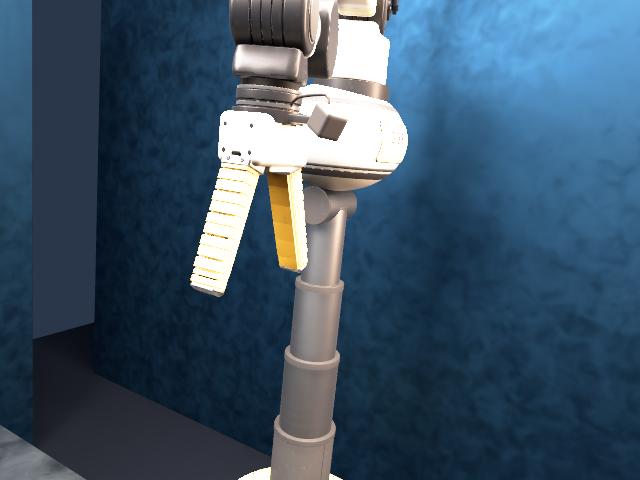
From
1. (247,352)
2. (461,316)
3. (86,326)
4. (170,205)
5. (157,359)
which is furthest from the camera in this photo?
(86,326)

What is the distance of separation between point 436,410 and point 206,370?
40.17 inches

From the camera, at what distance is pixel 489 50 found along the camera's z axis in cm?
150.0

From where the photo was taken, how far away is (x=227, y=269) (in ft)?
1.527

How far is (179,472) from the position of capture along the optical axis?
1940mm

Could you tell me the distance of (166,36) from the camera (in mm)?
2137

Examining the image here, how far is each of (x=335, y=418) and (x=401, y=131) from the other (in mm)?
1195

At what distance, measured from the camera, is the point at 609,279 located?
4.612 feet

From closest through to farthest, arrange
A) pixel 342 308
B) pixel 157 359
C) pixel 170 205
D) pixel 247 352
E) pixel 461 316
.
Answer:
pixel 461 316, pixel 342 308, pixel 247 352, pixel 170 205, pixel 157 359

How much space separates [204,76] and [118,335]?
131.2cm

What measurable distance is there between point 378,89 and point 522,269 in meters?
0.740

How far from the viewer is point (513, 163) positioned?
1500 mm

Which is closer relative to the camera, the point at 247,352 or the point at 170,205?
the point at 247,352

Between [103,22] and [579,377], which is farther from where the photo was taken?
[103,22]

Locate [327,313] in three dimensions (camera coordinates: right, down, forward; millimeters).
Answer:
(18, 179, 1250)

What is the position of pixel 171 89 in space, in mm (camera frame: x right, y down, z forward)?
(-622, -631, 2154)

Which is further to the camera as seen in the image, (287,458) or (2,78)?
(2,78)

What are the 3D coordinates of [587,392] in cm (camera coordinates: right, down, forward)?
(76.2, 43.4, 146.4)

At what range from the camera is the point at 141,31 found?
2207mm

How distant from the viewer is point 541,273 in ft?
4.897

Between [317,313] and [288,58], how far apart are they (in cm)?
85.2

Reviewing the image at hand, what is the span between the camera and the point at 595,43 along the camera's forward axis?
1364mm

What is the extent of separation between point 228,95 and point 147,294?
0.992 meters
